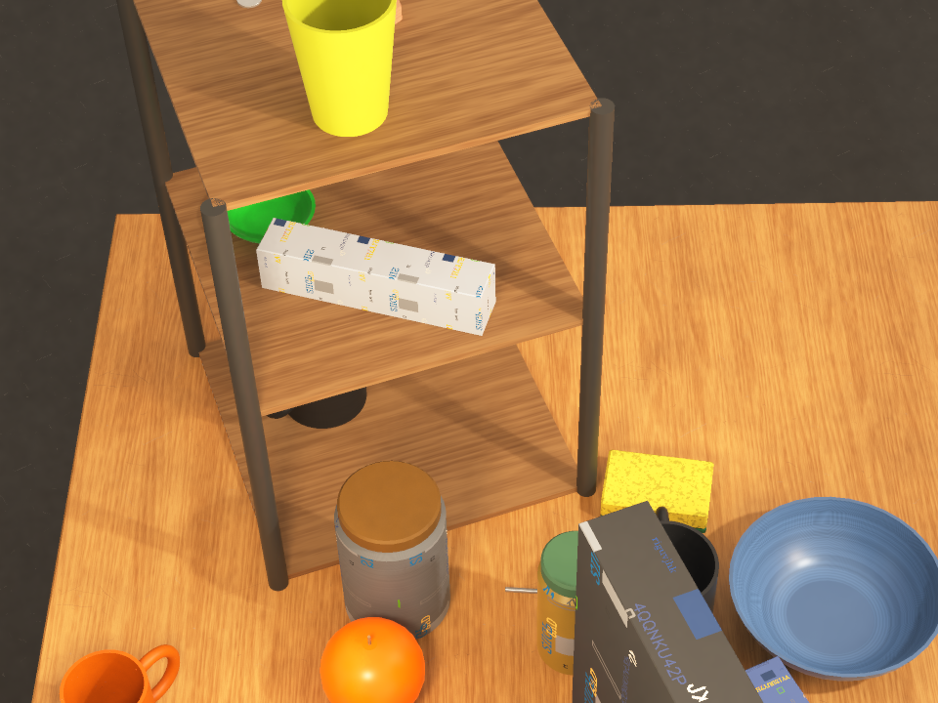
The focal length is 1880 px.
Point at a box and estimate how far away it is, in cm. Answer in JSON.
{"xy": [377, 275], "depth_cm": 146.2}
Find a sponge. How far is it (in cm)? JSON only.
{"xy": [659, 485], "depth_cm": 162.7}
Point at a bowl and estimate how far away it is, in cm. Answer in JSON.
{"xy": [835, 588], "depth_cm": 158.1}
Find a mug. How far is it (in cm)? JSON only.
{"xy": [118, 677], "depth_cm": 149.0}
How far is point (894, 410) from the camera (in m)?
1.711
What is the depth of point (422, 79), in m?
1.346
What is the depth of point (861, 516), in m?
1.583
